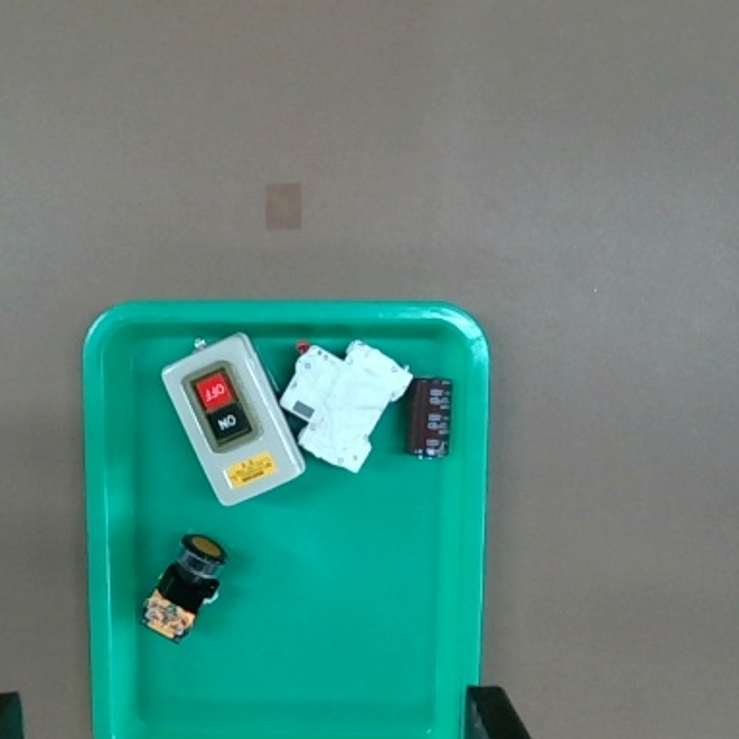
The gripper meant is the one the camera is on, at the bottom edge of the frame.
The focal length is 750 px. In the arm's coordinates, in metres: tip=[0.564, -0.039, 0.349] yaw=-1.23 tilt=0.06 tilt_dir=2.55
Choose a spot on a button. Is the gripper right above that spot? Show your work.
Button: at (226, 421)
Where the gripper would land: (304, 457)
Error right in the picture ≈ -0.047 m
Error up in the picture ≈ 0.026 m
Picture right, in the arm's axes = (cos(yaw), sin(yaw)) = (cos(-1.23), sin(-1.23)) = (0.334, -0.942)
Picture up, in the arm's axes = (-sin(yaw), cos(yaw)) = (0.942, 0.334)
Move = error right × picture right + error up × picture up = -0.047 × (0.334, -0.942) + 0.026 × (0.942, 0.334) = (0.009, 0.053) m
Goal = tip + move = (0.564, -0.039) + (0.009, 0.053) = (0.573, 0.014) m
Length of the move = √(0.009² + 0.053²) = 0.054 m
Lined up (within 0.02 m)? 0.054 ≥ 0.02, so no
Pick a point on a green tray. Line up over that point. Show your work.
Green tray: at (330, 664)
Where the gripper would land: (304, 457)
Error right in the picture ≈ 0.014 m
Error up in the picture ≈ -0.156 m
Picture right, in the arm's axes = (cos(yaw), sin(yaw)) = (cos(-1.23), sin(-1.23)) = (0.334, -0.942)
Picture up, in the arm's axes = (-sin(yaw), cos(yaw)) = (0.942, 0.334)
Move = error right × picture right + error up × picture up = 0.014 × (0.334, -0.942) + (-0.156) × (0.942, 0.334) = (-0.142, -0.065) m
Goal = tip + move = (0.564, -0.039) + (-0.142, -0.065) = (0.422, -0.104) m
Length of the move = √((-0.142)² + (-0.065)²) = 0.156 m
Lined up already (within 0.02 m)? 0.156 ≥ 0.02, so no
